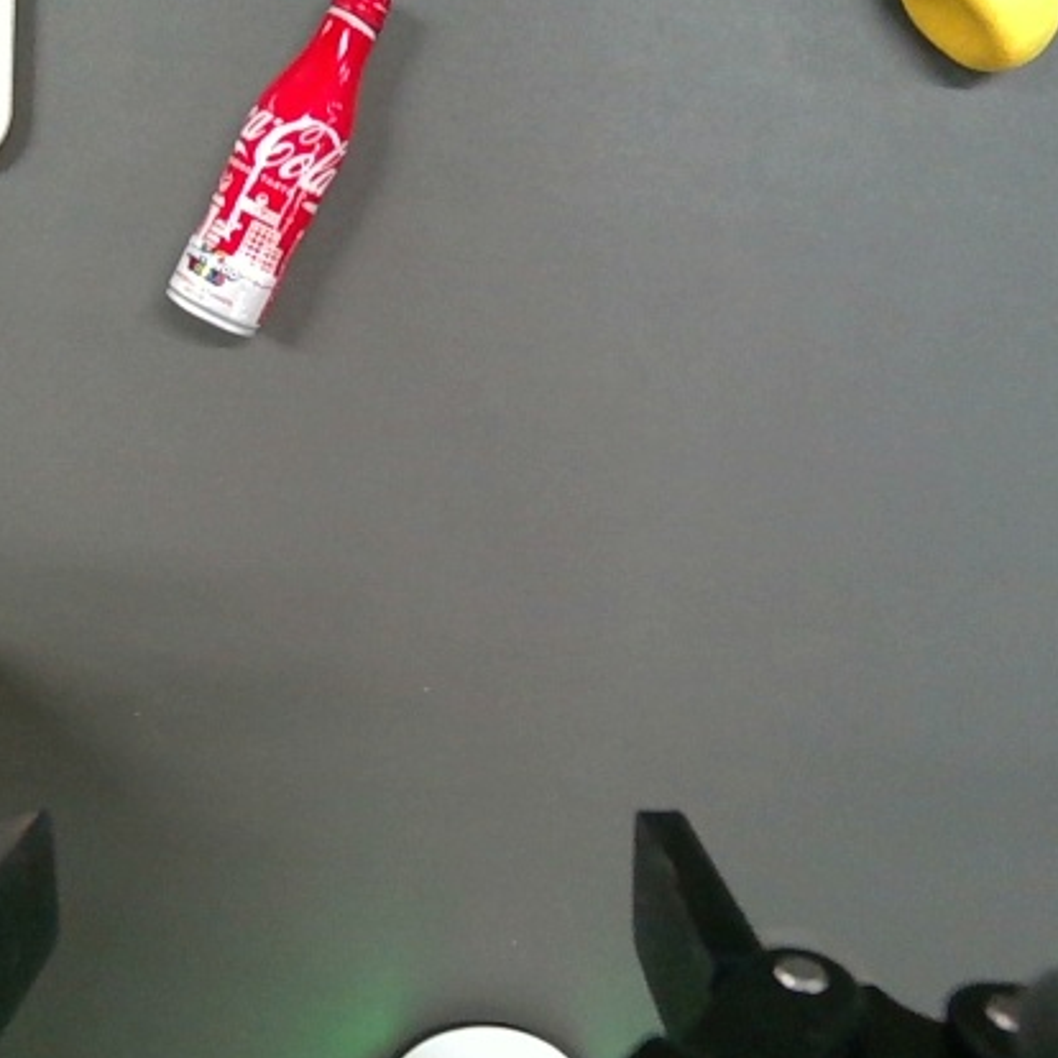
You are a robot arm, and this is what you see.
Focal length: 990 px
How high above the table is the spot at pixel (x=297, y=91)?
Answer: About 3.7 centimeters.
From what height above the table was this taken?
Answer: About 56.1 centimeters.
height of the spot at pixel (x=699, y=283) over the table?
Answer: About 0.0 centimeters.
